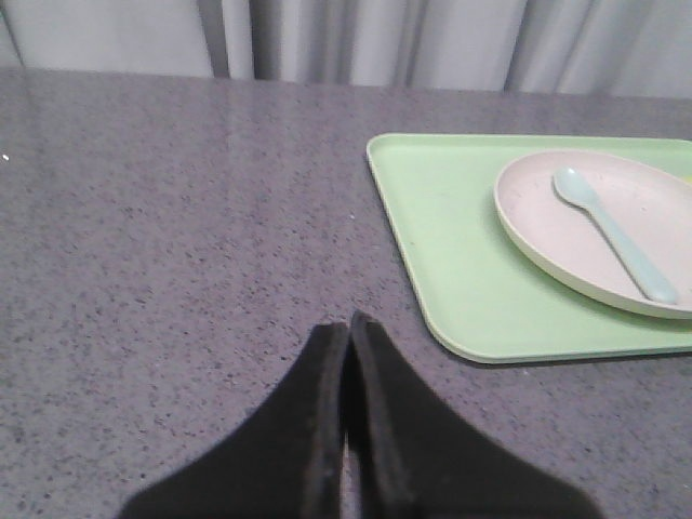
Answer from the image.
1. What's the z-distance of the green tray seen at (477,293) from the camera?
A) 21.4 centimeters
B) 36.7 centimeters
B) 36.7 centimeters
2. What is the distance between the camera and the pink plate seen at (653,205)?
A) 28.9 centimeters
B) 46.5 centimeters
B) 46.5 centimeters
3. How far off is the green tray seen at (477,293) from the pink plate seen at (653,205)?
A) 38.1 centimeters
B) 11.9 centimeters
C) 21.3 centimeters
C) 21.3 centimeters
